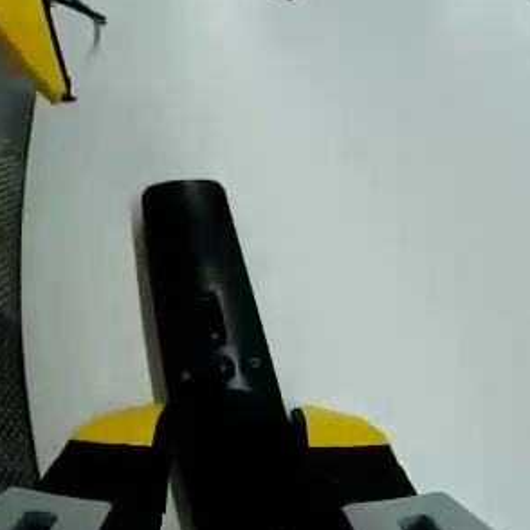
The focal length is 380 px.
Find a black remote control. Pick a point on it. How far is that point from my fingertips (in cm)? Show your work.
Where the fingertips would meet: at (258, 377), depth ≈ 12.8 cm
Black remote control: at (226, 402), depth ≈ 10.9 cm
Ahead = object depth − fingertip depth = 10.9 − 12.8 = -1.9 cm
Right of the fingertips ≈ -1.1 cm
Down from the fingertips ≈ 0.1 cm
Straight-line distance = √(ahead² + right² + down²) = √((-1.9)² + (-1.1)² + 0.1²) = 2.2 cm
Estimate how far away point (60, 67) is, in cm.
9.2
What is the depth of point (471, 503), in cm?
9.7
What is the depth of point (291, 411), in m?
0.116
